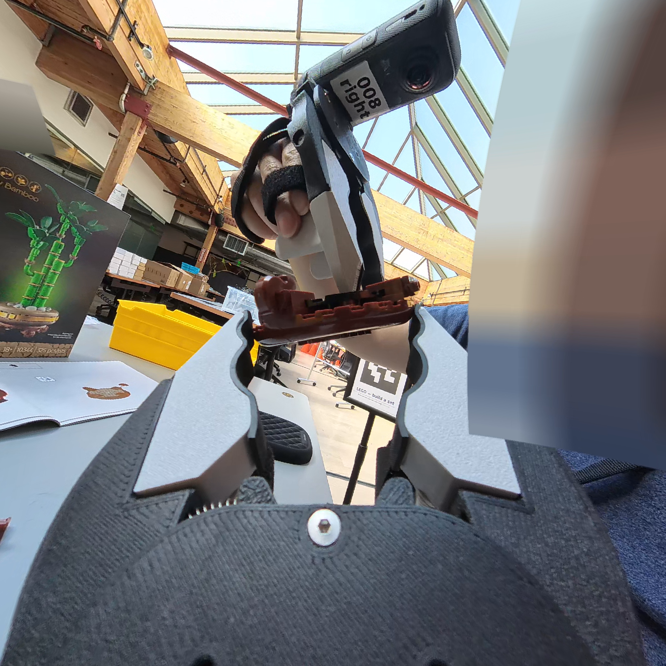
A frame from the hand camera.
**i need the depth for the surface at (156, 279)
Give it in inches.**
155.8 inches.

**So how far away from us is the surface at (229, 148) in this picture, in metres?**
4.197 metres.

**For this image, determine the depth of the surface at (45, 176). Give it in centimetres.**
35.4 centimetres.

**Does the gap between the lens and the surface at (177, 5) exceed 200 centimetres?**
Yep.

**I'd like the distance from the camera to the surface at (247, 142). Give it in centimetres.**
424.3 centimetres.

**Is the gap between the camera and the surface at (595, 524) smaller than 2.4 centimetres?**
Nope.

